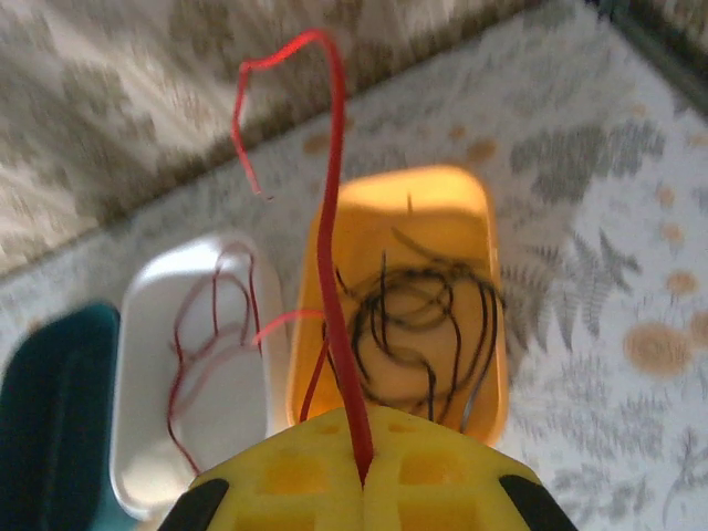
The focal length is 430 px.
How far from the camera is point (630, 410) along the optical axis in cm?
30.5

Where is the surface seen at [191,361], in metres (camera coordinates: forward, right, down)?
(0.459, -0.176, 0.102)

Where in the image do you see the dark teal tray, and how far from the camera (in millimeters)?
[50, 399], 497 millimeters

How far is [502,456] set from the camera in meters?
0.069

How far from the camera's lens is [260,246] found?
1.633ft

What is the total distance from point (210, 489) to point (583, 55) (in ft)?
1.724

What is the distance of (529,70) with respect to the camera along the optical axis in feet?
1.519

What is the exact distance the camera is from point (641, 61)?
419 millimetres

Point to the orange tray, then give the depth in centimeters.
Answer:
(487, 211), 34.2 centimeters

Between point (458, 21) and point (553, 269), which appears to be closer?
point (553, 269)

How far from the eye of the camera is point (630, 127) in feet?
1.291

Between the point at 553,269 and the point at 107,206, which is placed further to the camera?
the point at 107,206

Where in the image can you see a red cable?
(330, 221)

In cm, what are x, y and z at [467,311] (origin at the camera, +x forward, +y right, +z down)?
(37.4, 9.5, 4.0)

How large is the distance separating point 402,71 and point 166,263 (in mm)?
369

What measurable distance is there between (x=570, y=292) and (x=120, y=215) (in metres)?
0.599

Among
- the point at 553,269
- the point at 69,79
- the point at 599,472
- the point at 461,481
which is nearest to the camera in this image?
the point at 461,481

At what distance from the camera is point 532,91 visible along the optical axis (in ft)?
1.475

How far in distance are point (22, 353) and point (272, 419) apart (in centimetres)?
34.8

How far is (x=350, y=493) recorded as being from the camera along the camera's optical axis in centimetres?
6.0

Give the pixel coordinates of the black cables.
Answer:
(426,321)
